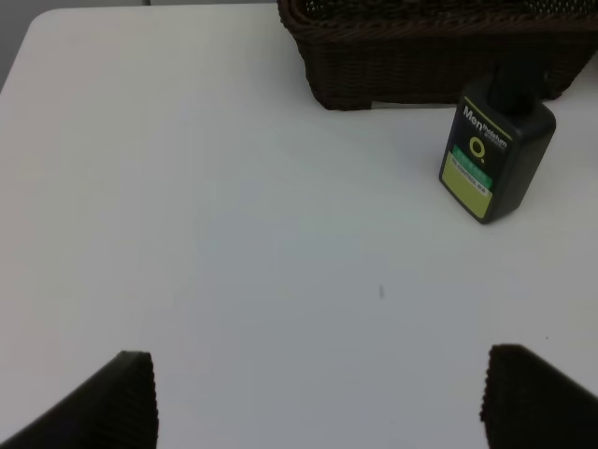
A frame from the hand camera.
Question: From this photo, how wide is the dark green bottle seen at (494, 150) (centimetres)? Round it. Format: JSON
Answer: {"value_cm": 7}

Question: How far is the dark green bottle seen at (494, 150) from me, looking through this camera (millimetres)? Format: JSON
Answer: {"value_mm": 382}

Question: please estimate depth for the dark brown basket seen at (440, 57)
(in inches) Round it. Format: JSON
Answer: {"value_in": 18}

